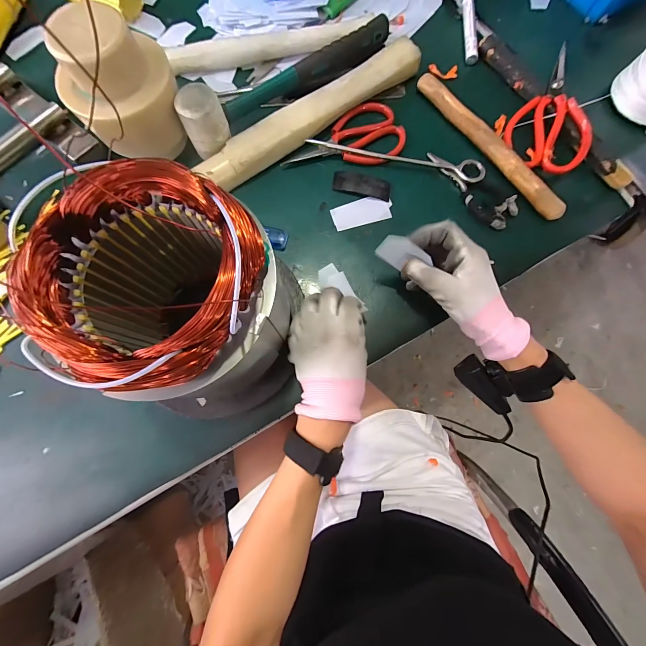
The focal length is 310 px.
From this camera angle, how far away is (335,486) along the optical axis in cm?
45.7

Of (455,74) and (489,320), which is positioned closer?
(489,320)

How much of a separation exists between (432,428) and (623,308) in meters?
1.174

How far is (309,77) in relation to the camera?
378 mm

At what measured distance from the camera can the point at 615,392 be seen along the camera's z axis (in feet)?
4.151

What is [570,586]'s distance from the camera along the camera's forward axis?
1.237 ft

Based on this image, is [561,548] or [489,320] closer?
[489,320]

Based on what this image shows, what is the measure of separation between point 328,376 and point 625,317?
147.8 centimetres

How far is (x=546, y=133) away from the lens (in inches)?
14.98

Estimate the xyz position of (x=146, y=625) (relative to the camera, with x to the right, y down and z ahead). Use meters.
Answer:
(-0.330, 0.565, 0.571)

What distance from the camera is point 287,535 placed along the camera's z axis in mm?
270

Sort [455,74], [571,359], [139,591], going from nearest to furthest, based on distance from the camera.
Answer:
[455,74], [139,591], [571,359]

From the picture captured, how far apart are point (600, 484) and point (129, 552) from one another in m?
0.789

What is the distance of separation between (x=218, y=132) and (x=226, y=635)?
0.482m

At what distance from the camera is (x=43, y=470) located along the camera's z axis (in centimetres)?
30.9

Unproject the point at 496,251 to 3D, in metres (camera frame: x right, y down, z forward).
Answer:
(0.211, -0.087, 0.371)

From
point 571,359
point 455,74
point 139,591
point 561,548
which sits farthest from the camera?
point 571,359

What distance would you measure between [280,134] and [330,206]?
103 mm

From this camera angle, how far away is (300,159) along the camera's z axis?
386 millimetres

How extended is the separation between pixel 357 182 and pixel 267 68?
0.706ft

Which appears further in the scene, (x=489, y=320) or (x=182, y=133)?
(x=182, y=133)

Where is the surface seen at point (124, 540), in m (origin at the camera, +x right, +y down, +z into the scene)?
(-0.408, 0.446, 0.626)

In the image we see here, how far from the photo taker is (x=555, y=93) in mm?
380
